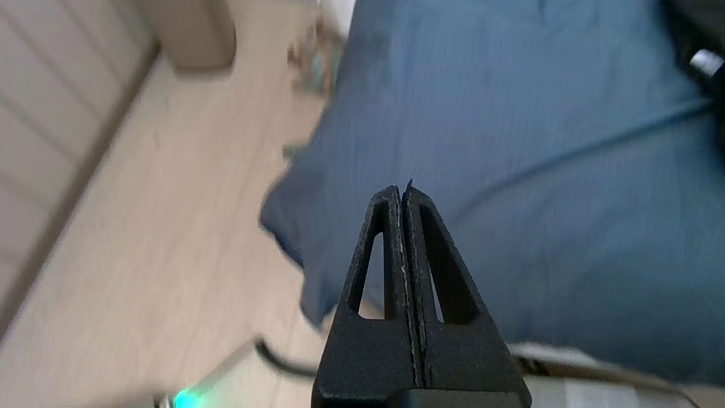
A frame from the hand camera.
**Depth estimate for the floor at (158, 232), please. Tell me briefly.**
The floor at (158, 232) sits about 96.4 cm away.

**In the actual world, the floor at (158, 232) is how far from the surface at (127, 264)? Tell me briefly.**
Approximately 10.0 cm.

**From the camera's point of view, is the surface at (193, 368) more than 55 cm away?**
Yes

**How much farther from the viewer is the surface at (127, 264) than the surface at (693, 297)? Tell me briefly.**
Just about 59.3 cm.

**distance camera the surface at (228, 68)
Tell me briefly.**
Roughly 121.9 cm from the viewpoint.

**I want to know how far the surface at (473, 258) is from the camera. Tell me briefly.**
I'd estimate 33.9 cm.

